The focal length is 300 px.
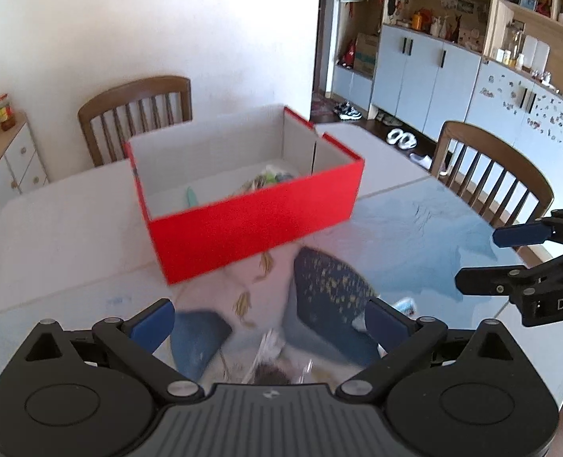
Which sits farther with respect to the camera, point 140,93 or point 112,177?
point 140,93

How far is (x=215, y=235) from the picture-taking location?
0.32 meters

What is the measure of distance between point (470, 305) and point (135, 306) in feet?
1.42

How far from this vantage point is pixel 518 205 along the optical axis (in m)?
0.71

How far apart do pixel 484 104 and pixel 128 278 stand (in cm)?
217.5

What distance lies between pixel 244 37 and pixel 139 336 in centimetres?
125.0

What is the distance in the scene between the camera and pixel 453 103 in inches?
69.29

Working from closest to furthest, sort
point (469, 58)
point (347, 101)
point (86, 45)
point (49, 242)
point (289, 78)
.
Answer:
point (49, 242) → point (86, 45) → point (289, 78) → point (469, 58) → point (347, 101)

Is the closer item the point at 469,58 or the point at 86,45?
the point at 86,45

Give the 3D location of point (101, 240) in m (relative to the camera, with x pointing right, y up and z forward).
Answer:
(-0.268, -0.018, 0.383)

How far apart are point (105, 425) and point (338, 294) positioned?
0.32 m

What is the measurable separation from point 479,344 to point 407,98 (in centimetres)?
255.8

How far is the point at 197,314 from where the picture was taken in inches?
12.38

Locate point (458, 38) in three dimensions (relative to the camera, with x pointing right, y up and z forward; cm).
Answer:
(136.1, 143.4, 160.7)

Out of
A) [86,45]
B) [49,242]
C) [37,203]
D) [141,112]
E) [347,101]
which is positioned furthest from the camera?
[347,101]

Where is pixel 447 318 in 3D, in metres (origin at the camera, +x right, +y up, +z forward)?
(0.212, -0.113, 0.322)

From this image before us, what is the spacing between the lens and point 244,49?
1.06 metres

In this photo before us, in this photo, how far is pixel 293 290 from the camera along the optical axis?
0.35 meters

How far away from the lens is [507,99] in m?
1.35

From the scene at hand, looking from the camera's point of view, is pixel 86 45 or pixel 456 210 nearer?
pixel 456 210

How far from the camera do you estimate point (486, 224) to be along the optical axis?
46.1 cm

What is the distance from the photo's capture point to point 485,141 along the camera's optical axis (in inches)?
29.81

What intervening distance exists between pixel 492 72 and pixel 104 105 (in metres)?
2.16
